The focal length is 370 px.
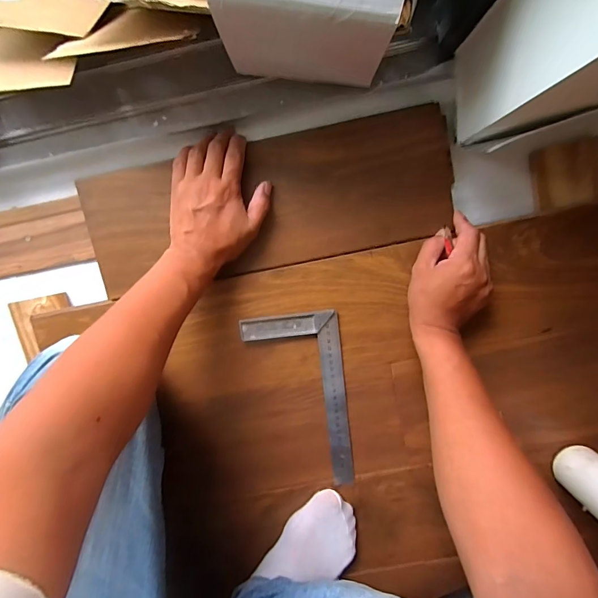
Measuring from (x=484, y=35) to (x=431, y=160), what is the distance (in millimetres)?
128

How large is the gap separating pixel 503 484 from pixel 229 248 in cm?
35.7

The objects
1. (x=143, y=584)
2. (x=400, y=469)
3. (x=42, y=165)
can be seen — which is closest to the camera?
(x=143, y=584)

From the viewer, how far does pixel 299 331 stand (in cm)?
48.1

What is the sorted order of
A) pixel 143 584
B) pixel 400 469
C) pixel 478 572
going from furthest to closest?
pixel 400 469 → pixel 143 584 → pixel 478 572

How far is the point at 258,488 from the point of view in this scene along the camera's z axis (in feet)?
1.716

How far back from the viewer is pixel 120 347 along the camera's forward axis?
1.024 ft

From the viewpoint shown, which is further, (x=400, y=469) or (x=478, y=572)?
(x=400, y=469)

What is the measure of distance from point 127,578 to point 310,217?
42.2 cm

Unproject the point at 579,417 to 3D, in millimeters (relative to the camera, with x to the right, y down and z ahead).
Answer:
(372, 157, 494)

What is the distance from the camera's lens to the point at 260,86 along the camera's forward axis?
434 millimetres

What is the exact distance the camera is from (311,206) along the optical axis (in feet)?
1.524

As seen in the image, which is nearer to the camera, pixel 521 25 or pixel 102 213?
pixel 521 25

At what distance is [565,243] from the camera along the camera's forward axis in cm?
45.9

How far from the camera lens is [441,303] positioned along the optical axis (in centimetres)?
41.9

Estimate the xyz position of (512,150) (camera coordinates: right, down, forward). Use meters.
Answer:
(0.267, -0.185, 0.464)

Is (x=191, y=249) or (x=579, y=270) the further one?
(x=579, y=270)

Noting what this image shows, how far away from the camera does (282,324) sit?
0.477 metres

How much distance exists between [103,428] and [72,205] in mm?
339

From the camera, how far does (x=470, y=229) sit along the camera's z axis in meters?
0.422

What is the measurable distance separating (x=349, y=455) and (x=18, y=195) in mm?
554

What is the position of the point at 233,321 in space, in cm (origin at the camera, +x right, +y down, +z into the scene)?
(-8.6, 2.9, 48.7)

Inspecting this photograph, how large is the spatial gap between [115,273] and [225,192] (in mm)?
185
